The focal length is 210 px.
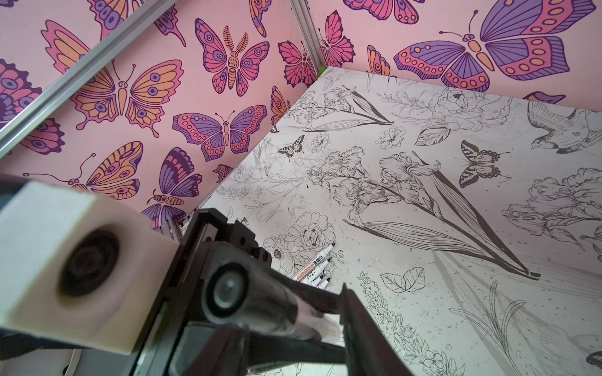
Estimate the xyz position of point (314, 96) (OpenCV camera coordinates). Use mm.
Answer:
(62, -263, 685)

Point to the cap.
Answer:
[228, 290]

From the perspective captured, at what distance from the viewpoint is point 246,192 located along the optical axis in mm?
601

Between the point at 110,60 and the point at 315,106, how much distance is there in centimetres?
50.0

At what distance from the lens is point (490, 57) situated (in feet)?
1.310

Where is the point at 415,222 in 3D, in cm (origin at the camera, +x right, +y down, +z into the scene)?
(20.9, 6.5, 37.0)

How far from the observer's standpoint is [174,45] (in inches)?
20.60

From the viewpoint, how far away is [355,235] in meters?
0.405

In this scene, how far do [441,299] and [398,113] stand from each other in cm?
37.0

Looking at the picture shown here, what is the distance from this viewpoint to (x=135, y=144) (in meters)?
0.561

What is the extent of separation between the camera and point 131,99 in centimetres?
51.8

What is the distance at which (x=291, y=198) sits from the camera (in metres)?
0.520

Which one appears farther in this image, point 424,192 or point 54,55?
point 54,55

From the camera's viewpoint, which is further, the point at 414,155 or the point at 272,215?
the point at 272,215

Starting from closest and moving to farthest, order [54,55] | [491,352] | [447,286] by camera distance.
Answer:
[491,352] < [447,286] < [54,55]

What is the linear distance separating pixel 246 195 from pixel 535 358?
0.566 m

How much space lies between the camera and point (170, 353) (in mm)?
93

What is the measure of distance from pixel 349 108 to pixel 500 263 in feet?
1.428
